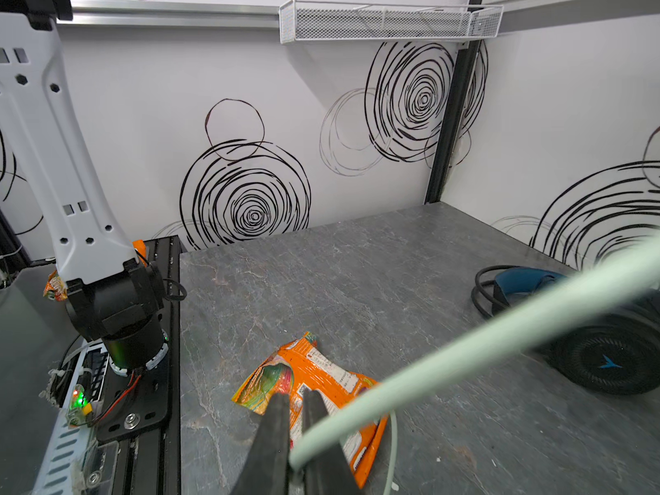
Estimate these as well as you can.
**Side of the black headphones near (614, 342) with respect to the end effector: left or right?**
Right, judging by the image.

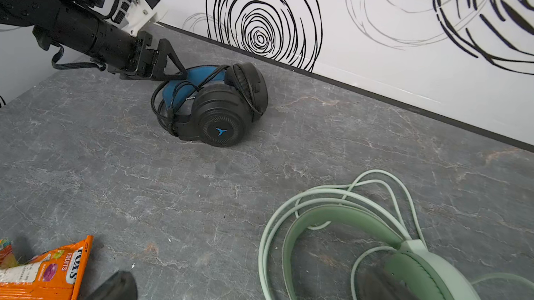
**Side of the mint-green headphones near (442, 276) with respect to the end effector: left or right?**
Right, judging by the image.

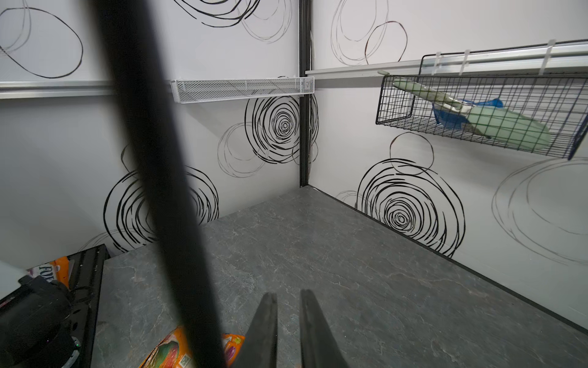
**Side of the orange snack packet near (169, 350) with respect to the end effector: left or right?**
Left, judging by the image.

